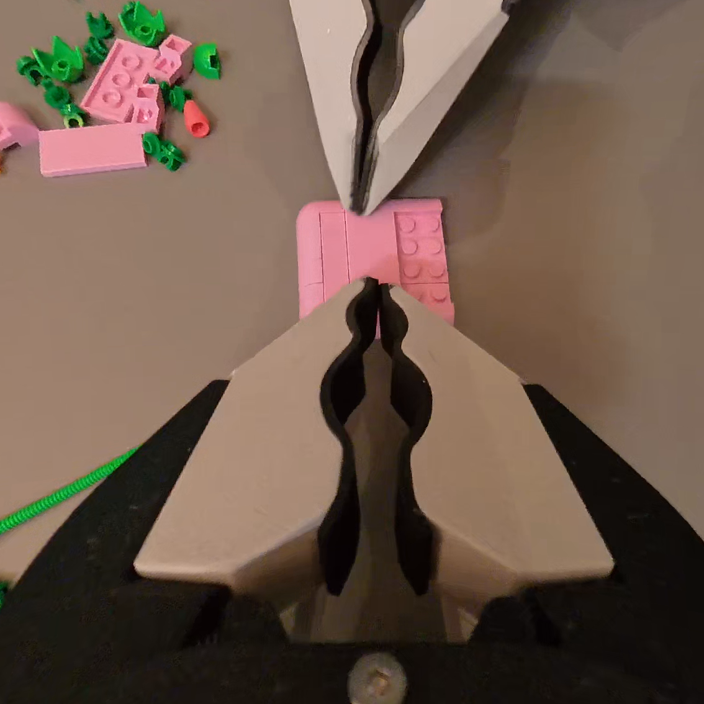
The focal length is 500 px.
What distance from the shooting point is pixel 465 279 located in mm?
166

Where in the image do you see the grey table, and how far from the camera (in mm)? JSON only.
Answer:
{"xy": [597, 264], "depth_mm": 169}

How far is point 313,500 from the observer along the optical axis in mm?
75

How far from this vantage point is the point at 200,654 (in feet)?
0.178

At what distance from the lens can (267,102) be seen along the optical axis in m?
0.182

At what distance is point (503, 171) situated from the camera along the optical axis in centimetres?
17.8

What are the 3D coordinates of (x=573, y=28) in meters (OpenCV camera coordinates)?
(0.093, -0.133, 0.195)

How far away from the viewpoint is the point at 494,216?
0.173 metres

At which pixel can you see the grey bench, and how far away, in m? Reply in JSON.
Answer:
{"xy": [629, 200], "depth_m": 0.176}

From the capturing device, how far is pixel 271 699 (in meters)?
0.050

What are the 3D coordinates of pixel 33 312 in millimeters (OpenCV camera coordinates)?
(-95, -13, 160)

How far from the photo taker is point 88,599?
6.5 cm

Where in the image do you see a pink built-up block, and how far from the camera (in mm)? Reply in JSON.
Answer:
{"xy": [371, 248], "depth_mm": 158}

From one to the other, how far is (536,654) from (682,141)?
0.675 ft
